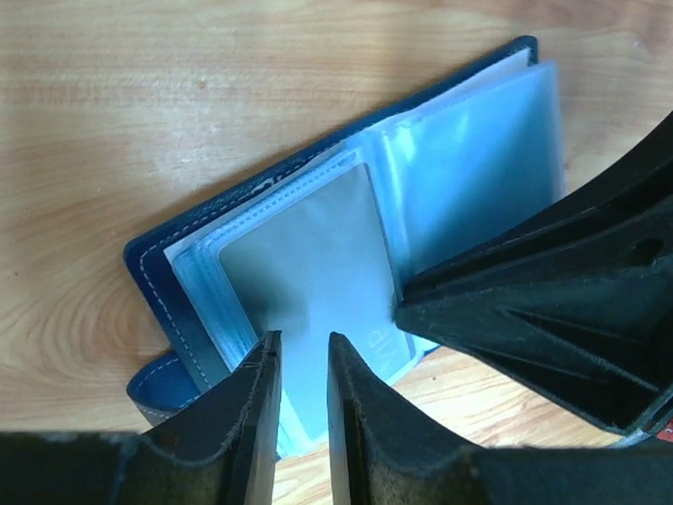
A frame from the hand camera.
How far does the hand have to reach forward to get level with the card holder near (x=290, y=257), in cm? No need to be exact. 2
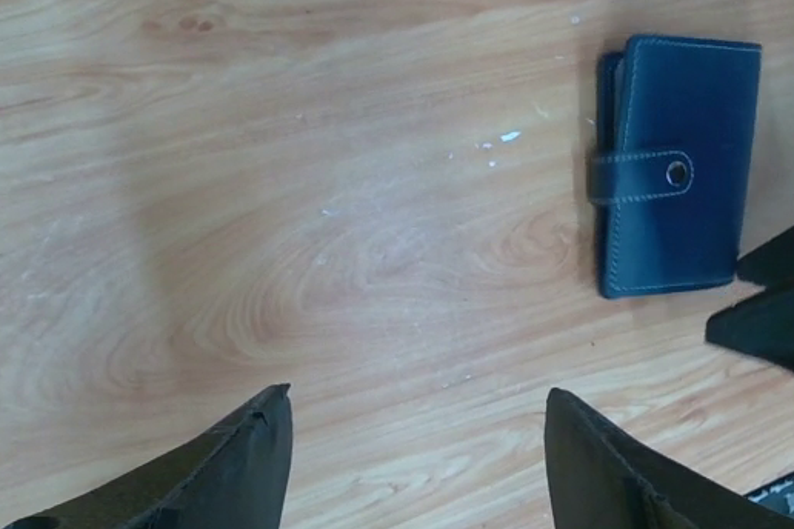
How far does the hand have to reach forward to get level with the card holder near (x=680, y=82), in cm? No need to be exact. 17
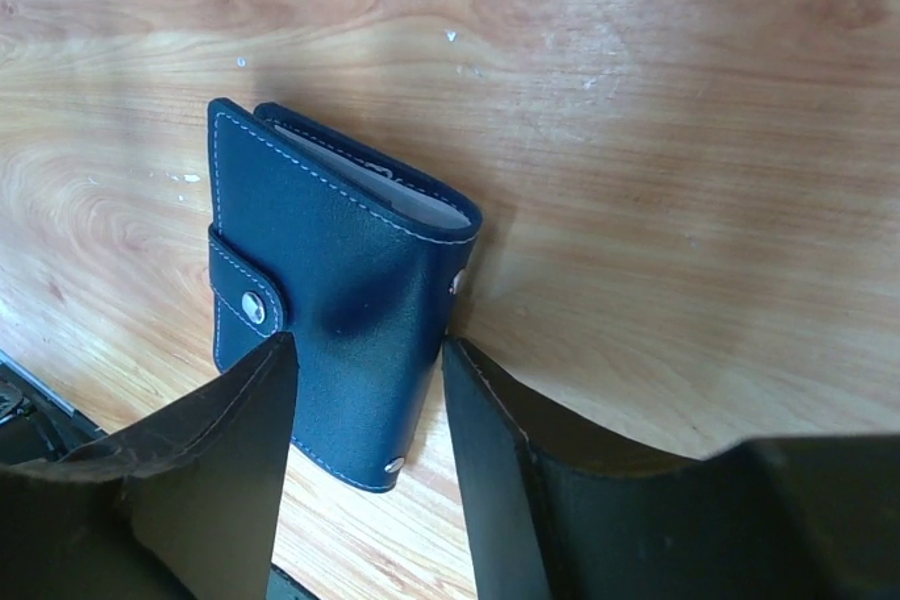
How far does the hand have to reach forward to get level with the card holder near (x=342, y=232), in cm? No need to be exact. 1
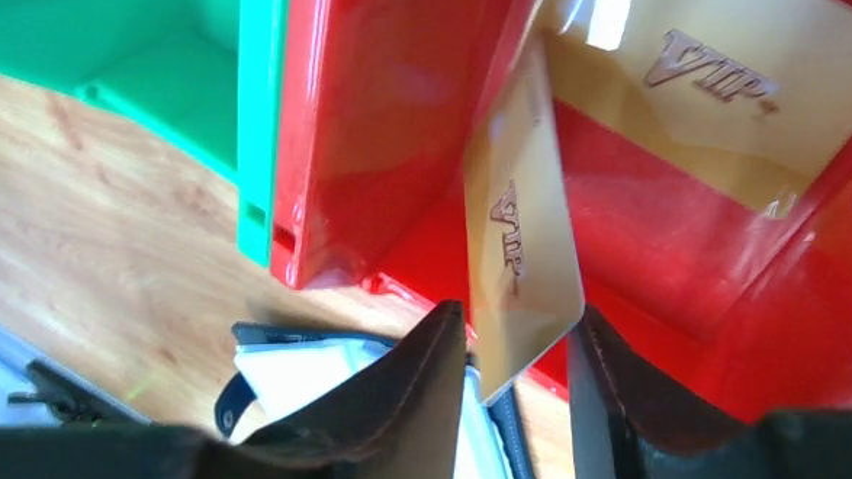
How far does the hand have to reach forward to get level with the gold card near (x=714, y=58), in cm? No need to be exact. 5
